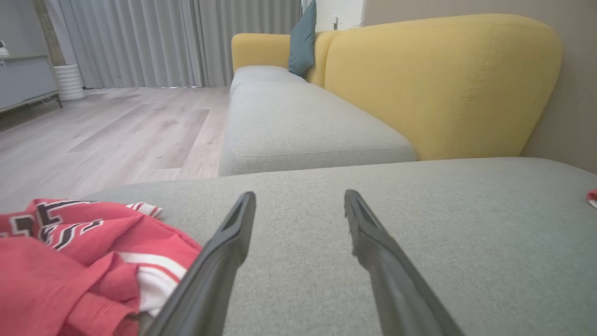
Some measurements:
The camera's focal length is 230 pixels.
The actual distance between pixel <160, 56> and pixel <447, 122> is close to 372 cm.
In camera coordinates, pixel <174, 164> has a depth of 121 cm.
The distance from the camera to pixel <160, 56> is 307 cm.
